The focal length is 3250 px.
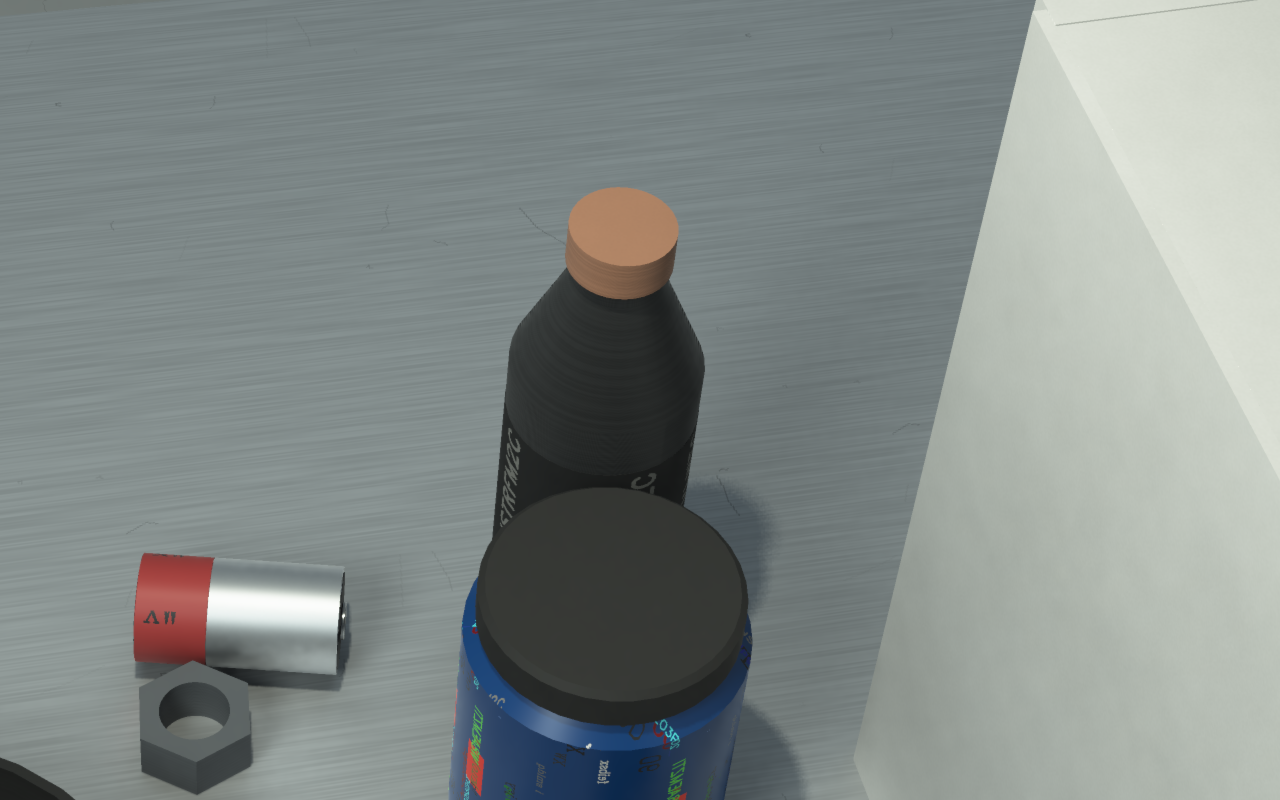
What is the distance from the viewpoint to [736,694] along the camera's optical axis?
2.922 feet

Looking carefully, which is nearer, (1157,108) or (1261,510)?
(1261,510)

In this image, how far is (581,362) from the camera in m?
0.90

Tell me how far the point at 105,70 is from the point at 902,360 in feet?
1.00

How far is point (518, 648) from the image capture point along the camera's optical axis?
2.849ft

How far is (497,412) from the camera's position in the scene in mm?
1069

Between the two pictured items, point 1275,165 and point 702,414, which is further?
point 702,414

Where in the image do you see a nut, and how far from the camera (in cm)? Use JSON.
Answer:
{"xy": [194, 699], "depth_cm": 97.1}

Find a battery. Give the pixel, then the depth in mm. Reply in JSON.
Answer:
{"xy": [239, 613], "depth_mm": 968}

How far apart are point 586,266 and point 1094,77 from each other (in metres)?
0.18

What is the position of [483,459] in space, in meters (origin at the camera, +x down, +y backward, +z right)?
(0.019, -1.055, -0.051)

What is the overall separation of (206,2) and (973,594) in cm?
45.4

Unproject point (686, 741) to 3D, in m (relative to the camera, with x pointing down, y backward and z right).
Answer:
(0.093, -0.882, 0.013)

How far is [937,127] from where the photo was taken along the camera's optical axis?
1179 millimetres

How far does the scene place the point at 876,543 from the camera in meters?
1.05

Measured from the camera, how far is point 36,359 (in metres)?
1.07

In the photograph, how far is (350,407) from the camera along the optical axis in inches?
41.91

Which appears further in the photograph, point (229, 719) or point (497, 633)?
point (229, 719)

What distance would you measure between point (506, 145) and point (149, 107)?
0.13 m
